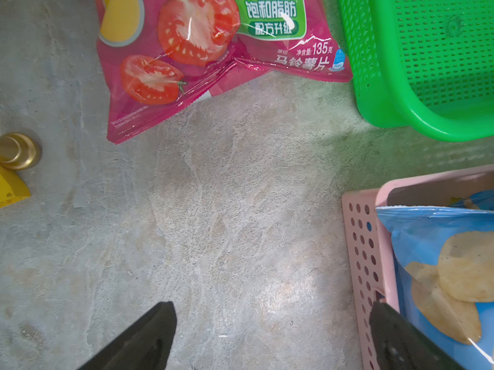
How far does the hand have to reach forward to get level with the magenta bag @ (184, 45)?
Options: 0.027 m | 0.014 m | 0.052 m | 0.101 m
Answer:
0.101 m
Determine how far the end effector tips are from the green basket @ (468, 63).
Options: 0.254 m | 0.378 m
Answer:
0.378 m
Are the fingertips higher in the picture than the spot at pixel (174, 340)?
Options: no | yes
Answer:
yes
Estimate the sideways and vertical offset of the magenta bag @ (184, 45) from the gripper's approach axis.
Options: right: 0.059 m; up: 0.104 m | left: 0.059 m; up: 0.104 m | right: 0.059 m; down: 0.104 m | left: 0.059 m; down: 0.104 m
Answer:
left: 0.059 m; up: 0.104 m
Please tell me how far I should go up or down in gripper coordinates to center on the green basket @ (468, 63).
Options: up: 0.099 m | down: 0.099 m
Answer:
up: 0.099 m
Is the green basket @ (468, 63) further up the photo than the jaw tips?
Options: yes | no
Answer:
yes
